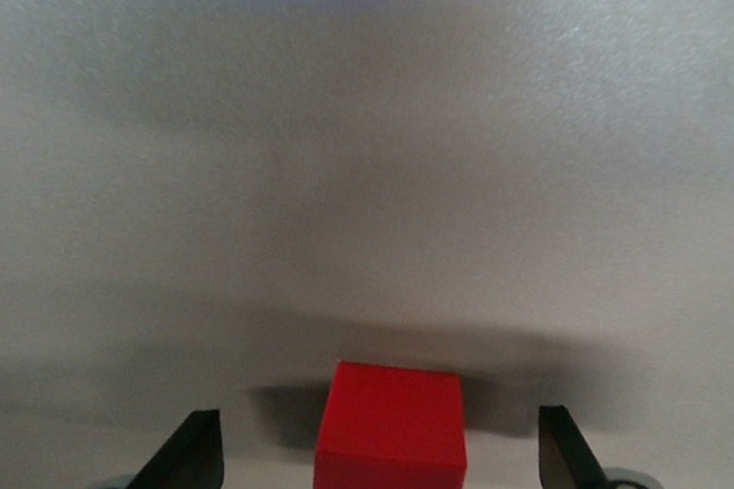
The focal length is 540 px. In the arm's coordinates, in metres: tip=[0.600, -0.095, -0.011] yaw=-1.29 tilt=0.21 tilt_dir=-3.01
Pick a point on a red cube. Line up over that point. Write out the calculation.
Red cube: pixel (392, 456)
Going straight down, the gripper lands at: (380, 417)
Gap right in the picture ≈ 0.006 m
Gap up in the picture ≈ 0.015 m, ignoring height (the point only appears below the landing spot because of the viewpoint)
Picture right, in the arm's axes = (cos(yaw), sin(yaw)) = (cos(-1.29), sin(-1.29)) = (0.277, -0.961)
Picture up, in the arm's axes = (-sin(yaw), cos(yaw)) = (0.961, 0.277)
Move = gap right · picture right + gap up · picture up = 0.006 · (0.277, -0.961) + 0.015 · (0.961, 0.277) = (0.016, -0.002) m
New position = tip + move = (0.600, -0.095) + (0.016, -0.002) = (0.616, -0.097) m
Length of the move = √(0.016² + (-0.002)²) = 0.016 m
Lined up already (within 0.02 m)? 0.016 < 0.02, so yes
